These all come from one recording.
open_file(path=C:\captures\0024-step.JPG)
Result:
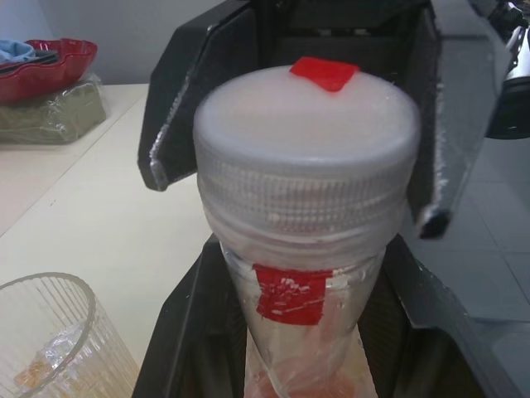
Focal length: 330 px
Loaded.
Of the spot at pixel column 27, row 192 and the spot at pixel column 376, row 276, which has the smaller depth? the spot at pixel column 376, row 276
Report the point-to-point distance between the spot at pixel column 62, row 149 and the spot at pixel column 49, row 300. about 36.9 cm
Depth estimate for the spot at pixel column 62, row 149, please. about 46.2 cm
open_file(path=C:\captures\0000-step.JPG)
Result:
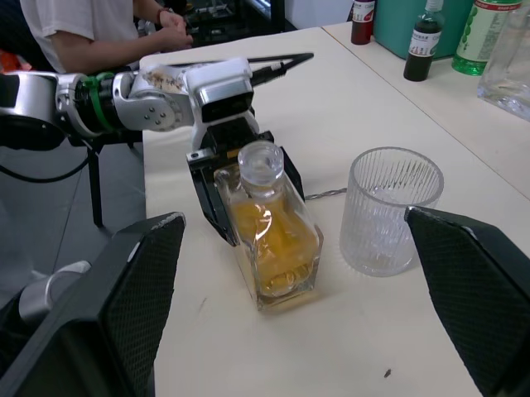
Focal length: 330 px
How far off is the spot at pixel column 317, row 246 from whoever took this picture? about 23.9 cm
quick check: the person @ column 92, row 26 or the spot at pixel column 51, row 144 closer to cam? the spot at pixel column 51, row 144
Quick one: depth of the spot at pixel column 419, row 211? about 9.6 cm
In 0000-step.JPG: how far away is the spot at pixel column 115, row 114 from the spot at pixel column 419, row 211 about 31.6 cm
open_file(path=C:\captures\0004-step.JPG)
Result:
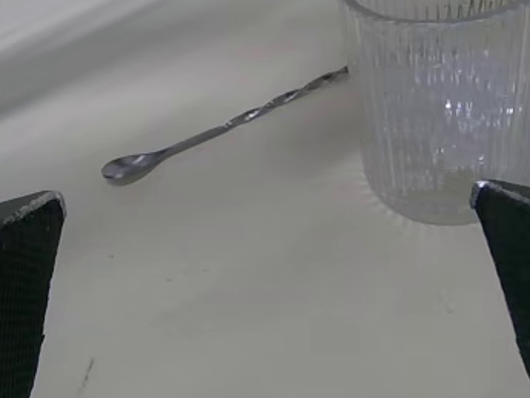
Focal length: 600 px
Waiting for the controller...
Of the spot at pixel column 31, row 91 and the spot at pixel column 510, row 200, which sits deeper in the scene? the spot at pixel column 31, row 91
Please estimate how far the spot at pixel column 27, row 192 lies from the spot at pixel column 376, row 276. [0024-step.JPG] about 44.2 cm
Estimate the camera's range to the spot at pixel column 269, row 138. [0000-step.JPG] about 29.7 cm
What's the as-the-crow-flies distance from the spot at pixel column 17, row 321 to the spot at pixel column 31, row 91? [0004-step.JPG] about 31.0 cm
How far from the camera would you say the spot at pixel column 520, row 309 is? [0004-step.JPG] about 9.6 cm
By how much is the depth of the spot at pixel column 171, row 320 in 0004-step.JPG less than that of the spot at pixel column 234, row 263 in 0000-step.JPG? 6.9 cm
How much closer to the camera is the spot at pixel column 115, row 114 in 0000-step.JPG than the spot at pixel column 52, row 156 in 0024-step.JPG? 12.1 cm
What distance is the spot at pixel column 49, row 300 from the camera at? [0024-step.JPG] about 16.3 cm
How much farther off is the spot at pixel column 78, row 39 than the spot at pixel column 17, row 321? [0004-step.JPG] about 30.6 cm
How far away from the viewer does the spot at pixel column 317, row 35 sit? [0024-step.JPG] about 8.2 cm
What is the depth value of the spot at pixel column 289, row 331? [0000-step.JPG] about 25.8 cm
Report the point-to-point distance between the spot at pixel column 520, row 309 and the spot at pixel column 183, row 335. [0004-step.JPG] about 15.4 cm
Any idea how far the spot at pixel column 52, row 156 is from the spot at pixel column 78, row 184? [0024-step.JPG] about 9.8 cm
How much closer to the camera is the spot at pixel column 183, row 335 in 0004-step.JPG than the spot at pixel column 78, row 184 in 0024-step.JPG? 16.3 cm
